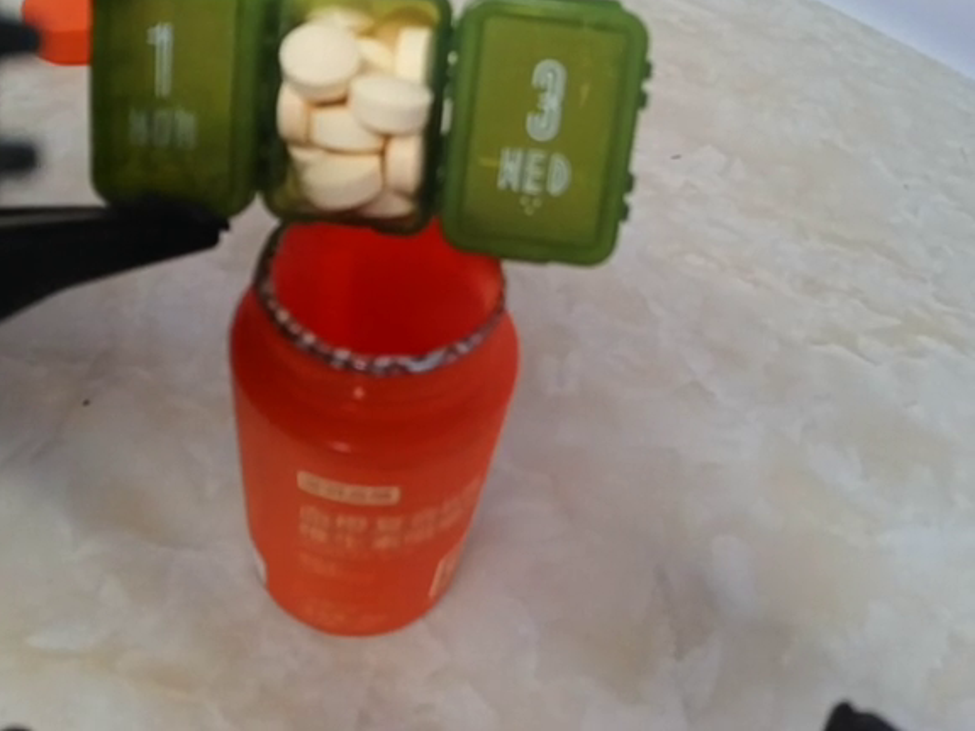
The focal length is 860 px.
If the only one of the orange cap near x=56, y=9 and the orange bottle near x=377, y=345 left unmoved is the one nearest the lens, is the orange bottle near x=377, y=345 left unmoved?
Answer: yes
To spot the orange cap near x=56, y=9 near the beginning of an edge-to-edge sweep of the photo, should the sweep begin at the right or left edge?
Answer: left
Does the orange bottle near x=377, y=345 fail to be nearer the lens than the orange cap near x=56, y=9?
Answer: no
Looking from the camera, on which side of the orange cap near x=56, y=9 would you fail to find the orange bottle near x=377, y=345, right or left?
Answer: left
